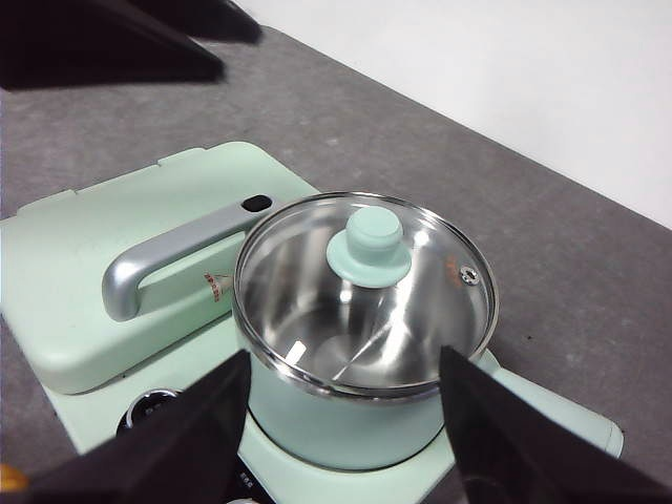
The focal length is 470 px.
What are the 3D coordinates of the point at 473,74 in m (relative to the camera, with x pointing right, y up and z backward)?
(0.192, 0.264, -0.710)

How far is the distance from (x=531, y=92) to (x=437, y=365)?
51.1 cm

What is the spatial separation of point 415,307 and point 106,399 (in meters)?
0.207

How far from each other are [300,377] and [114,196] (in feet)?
0.864

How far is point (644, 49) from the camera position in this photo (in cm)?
54.1

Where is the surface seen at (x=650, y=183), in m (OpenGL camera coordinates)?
(0.383, 0.084, -0.596)

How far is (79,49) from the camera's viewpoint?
0.141 meters

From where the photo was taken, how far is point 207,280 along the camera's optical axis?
34.2 centimetres

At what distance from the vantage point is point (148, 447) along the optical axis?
7.7 cm

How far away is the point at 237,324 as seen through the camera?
0.860 feet

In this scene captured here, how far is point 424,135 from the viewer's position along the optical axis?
2.340 feet

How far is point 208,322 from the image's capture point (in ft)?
1.160

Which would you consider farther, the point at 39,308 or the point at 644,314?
the point at 644,314

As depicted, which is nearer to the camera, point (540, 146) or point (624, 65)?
point (624, 65)

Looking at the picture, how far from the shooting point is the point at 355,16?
82.5cm

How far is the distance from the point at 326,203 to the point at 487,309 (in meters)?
0.128

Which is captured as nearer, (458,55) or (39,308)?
(39,308)
